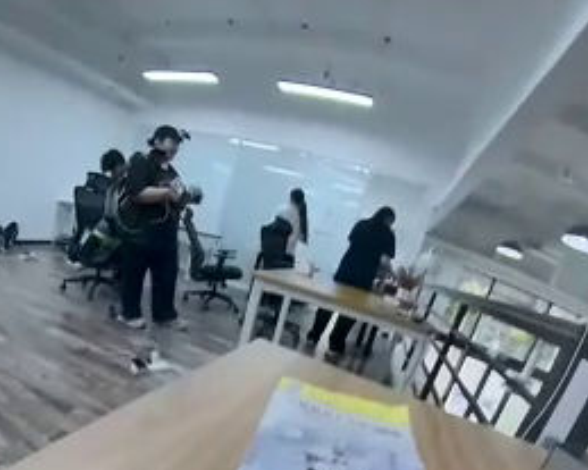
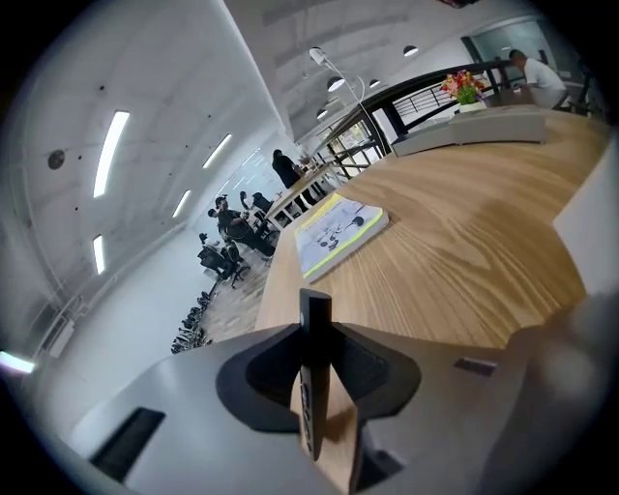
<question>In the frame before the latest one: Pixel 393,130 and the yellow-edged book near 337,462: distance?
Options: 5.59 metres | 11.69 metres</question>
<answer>5.59 metres</answer>
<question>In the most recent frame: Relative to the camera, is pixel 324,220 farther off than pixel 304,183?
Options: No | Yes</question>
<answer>No</answer>
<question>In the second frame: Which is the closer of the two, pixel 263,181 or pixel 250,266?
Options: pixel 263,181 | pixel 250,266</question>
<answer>pixel 250,266</answer>
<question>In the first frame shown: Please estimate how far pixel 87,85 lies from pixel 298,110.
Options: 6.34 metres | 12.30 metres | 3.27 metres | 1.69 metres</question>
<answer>3.27 metres</answer>
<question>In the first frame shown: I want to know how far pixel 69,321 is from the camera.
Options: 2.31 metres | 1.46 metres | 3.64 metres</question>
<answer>2.31 metres</answer>
